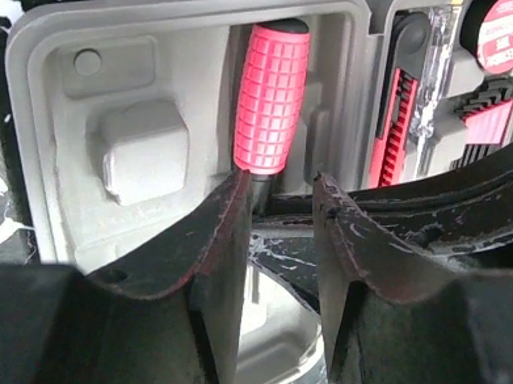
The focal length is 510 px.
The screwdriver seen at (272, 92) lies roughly 38 millimeters from the fingertips.
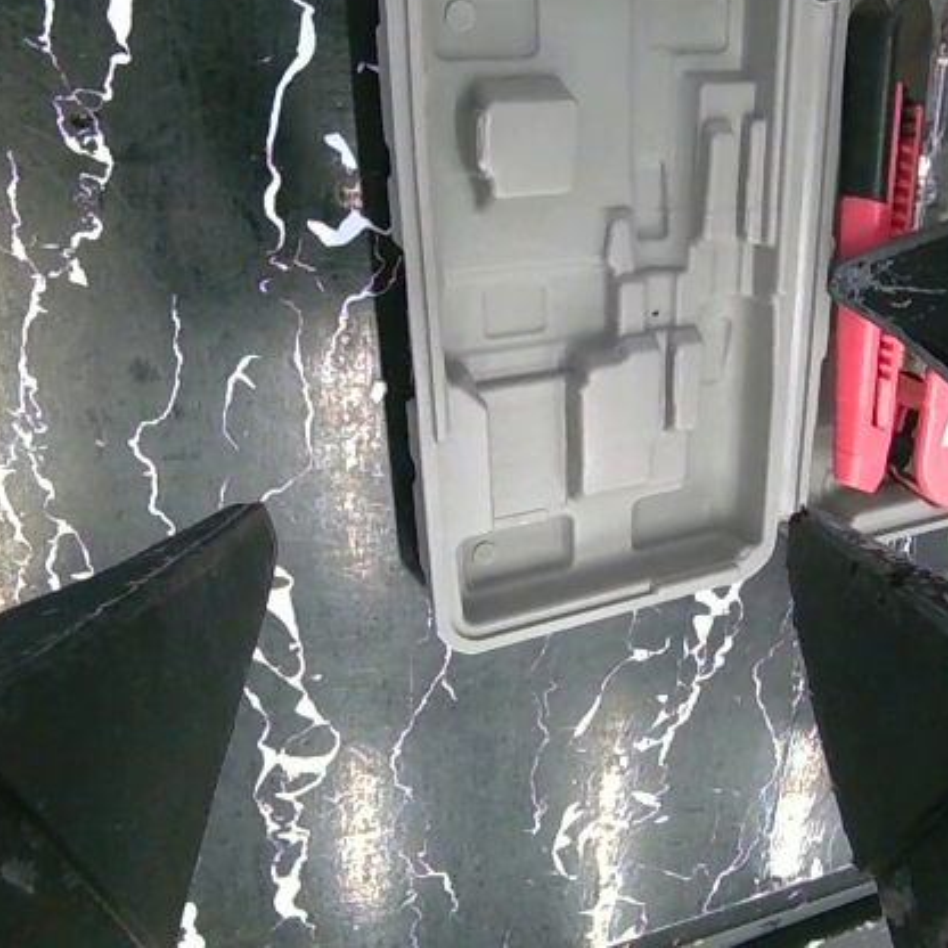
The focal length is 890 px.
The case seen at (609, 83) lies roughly 152 millimeters from the fingertips.
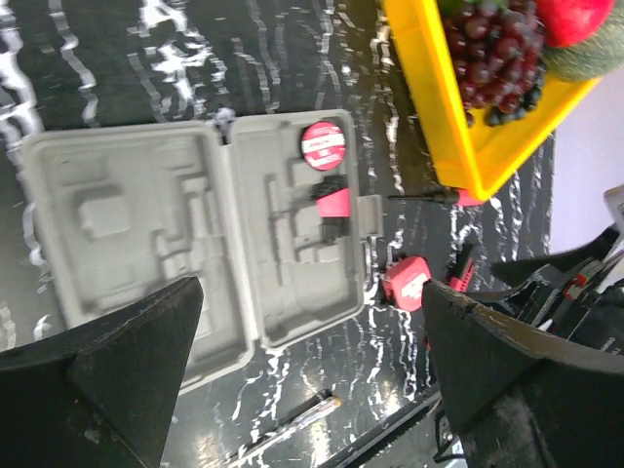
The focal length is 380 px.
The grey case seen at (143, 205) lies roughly 177 millimeters from the fingertips.
